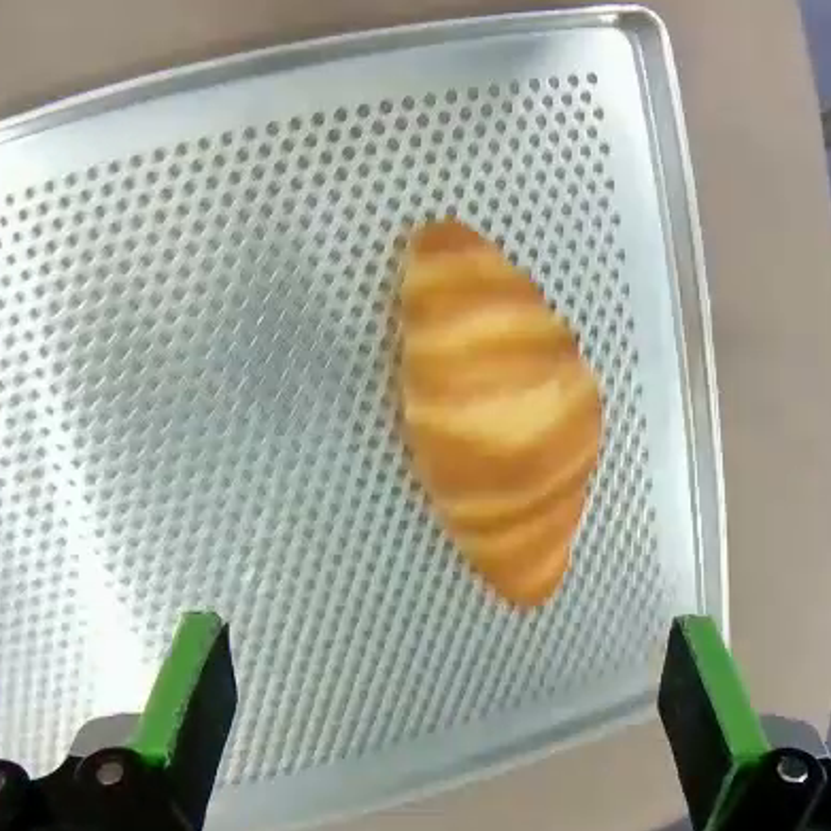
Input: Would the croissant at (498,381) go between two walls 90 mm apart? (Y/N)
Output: Y
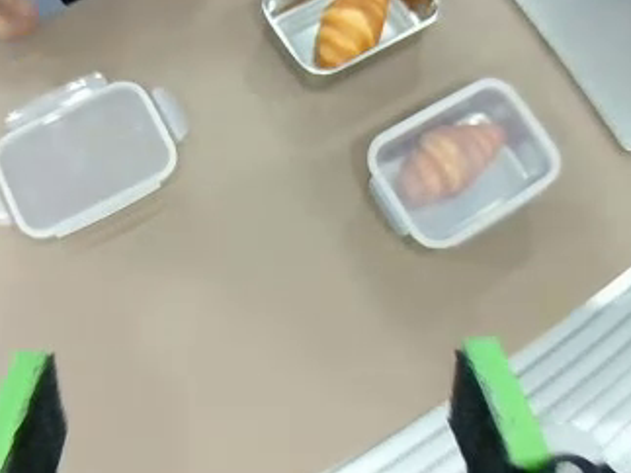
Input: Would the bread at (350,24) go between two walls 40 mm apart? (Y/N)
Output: N
